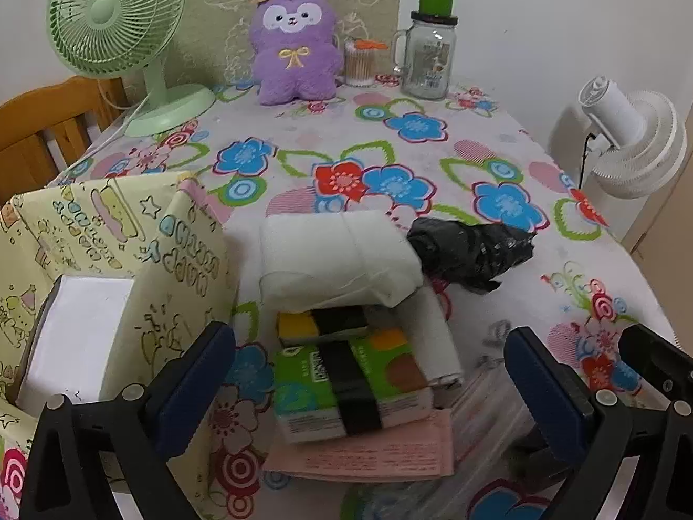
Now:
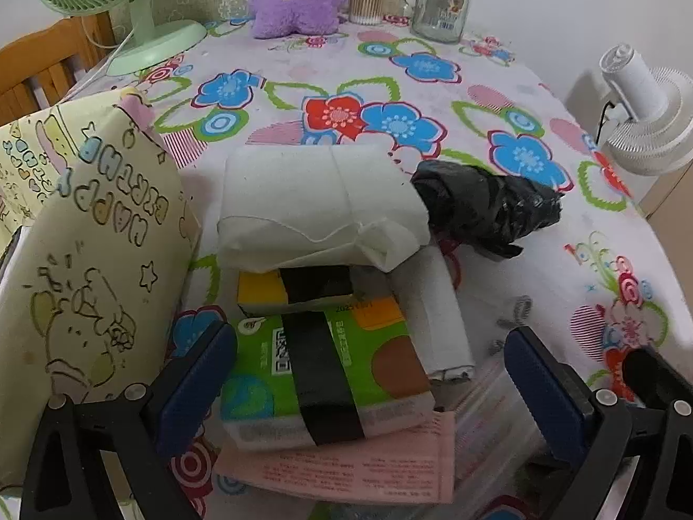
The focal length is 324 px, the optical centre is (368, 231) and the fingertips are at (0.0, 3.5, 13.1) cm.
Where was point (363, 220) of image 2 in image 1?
[372, 271]
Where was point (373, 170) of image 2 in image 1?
[377, 232]
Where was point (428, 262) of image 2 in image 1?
[423, 299]
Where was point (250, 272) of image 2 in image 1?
[289, 313]
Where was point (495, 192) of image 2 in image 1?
[473, 240]
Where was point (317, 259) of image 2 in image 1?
[340, 301]
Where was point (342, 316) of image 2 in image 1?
[361, 342]
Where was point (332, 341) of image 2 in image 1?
[355, 359]
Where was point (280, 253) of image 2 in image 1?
[313, 298]
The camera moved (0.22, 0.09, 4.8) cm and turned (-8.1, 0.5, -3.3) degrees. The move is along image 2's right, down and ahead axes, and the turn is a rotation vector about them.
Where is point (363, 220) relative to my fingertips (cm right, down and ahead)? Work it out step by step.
Match in image 1: (372, 271)
Lens distortion: small
Corrected for the turn = (372, 271) rotated by (8.1, -0.5, 3.3) degrees = (368, 225)
Shift in x = 368 - 363 = 5 px, too small to triangulate
Depth by eye ≈ 12.5 cm
Right of the camera = (x - centre x) * depth / focal length = (363 - 368) * 12.5 / 324 = -0.2 cm
Down from the camera = (y - centre y) * depth / focal length = (220 - 231) * 12.5 / 324 = -0.4 cm
Offset = (right, down, depth) - fingertips = (-0.2, -0.4, 12.5) - (0.0, 3.5, 13.1) = (-0.2, -3.9, -0.6) cm
Would the fingertips close on that exact spot? no
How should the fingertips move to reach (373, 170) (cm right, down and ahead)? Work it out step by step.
Match in image 1: (377, 232)
Lens distortion: small
Corrected for the turn = (377, 232) rotated by (8.1, -0.5, 3.3) degrees = (375, 186)
Shift in y = 186 - 170 = 16 px
Pixels from centre = 186 - 231 = -45 px
Depth = (focal length * move down - pixels from centre * move ahead) / shift = (324 * 0.09 - (-45) * 4.8) / 16 = (29.16 - (-216)) / 16 = 245.16 / 16 = 15.3 cm
Right of the camera = (x - centre x) * depth / focal length = (373 - 368) * 15.3 / 324 = 0.2 cm
Down from the camera = (y - centre y) * depth / focal length = (170 - 231) * 15.3 / 324 = -2.9 cm
Offset = (right, down, depth) - fingertips = (0.2, -2.9, 15.3) - (0.0, 3.5, 13.1) = (0.2, -6.4, 2.2) cm
Would the fingertips close on that exact spot? no
